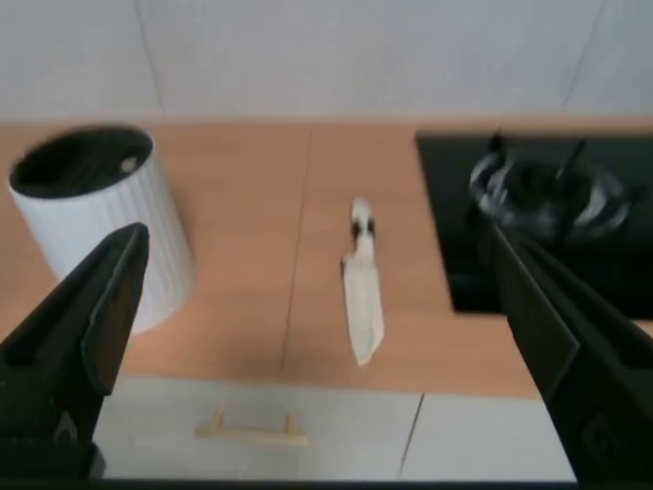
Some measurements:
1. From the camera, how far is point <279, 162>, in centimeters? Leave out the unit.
76.0
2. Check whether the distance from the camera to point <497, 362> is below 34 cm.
no
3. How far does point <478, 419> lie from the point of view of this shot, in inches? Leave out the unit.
22.0
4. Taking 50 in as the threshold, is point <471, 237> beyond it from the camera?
no
